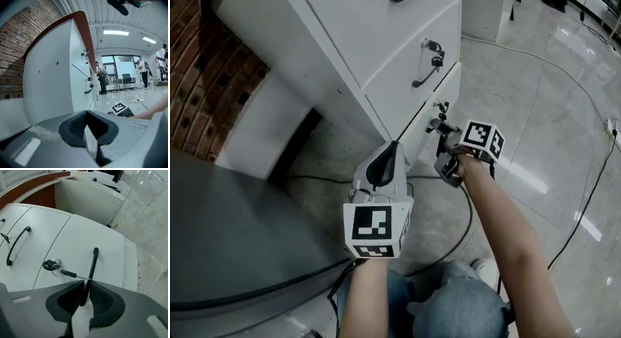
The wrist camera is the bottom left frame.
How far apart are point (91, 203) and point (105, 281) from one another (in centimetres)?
70.1

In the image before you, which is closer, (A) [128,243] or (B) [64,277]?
(B) [64,277]

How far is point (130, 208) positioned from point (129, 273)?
0.427 m

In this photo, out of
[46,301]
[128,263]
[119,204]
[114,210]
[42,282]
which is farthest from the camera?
[114,210]

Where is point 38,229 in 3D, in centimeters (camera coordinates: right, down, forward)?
(-12.6, -6.7, 13.9)

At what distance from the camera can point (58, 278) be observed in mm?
121

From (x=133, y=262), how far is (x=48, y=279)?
255mm

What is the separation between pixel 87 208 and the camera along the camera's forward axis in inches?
22.73

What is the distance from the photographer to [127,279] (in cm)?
15.1

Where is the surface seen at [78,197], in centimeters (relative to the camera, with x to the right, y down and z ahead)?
(-6.7, -58.3, 47.9)

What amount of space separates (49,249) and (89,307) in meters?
0.158

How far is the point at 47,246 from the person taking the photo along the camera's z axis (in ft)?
0.436

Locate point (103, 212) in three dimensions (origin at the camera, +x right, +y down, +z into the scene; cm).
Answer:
(21.1, -45.3, 56.5)

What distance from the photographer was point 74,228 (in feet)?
0.526

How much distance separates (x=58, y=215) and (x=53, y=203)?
2.272 ft

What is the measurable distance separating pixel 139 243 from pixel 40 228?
0.348 meters

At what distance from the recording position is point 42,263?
119 mm

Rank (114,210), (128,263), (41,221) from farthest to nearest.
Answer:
(114,210) → (128,263) → (41,221)

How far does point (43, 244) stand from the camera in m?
0.132

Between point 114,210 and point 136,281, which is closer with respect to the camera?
point 136,281

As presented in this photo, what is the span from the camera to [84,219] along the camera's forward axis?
0.177 meters

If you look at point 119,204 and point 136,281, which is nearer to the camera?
point 136,281

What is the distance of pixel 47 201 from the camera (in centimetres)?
45.3
